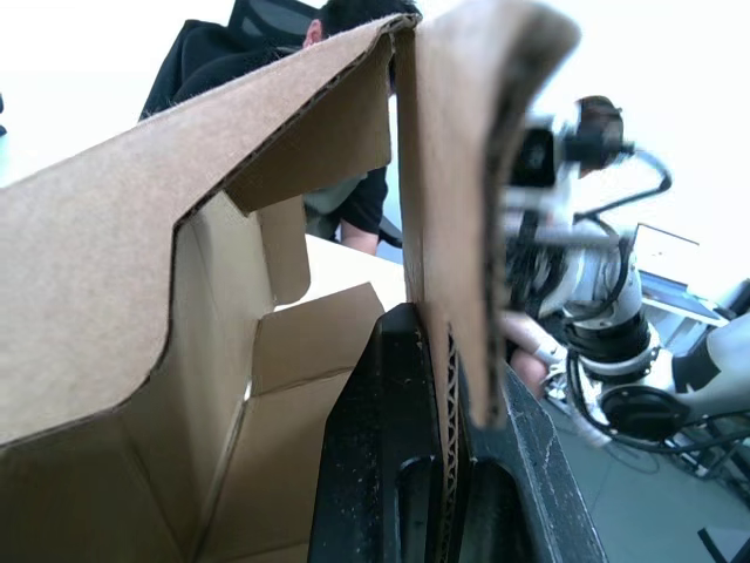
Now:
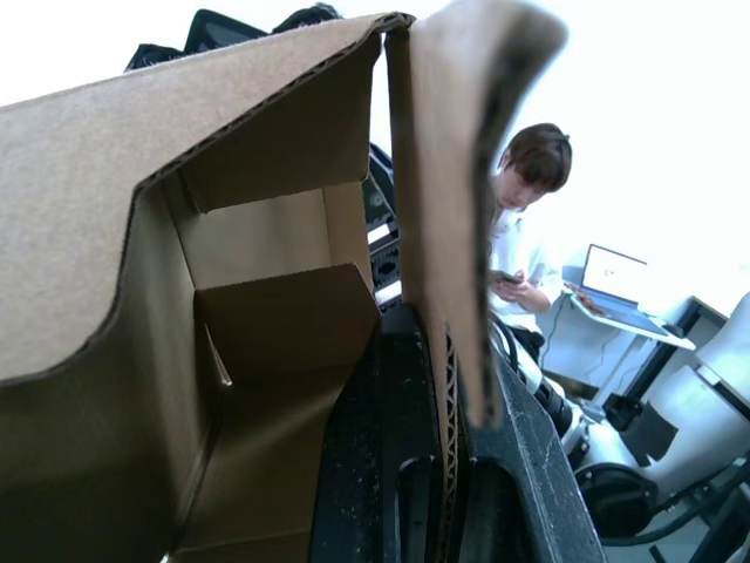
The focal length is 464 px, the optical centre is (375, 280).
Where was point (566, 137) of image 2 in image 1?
[618, 111]
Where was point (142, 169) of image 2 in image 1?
moved
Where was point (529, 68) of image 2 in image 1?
on the gripper
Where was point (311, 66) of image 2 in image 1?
on the gripper
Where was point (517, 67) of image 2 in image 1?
on the gripper
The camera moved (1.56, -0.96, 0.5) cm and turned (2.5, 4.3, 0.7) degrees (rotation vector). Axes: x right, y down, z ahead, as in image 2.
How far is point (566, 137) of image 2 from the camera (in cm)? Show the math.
Match in image 1: (618, 111)
Lens distortion: small
With the camera's turn undone = (618, 111) rotated by (-2.5, -4.3, -0.7) degrees = (570, 136)
Parallax in x = 570 - 566 = 4 px, too small to triangulate
Depth by eye ≈ 108.8 cm
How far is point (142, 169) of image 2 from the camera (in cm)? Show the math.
Match in image 1: it moved, so can't triangulate
Depth by eye ≈ 5.2 cm
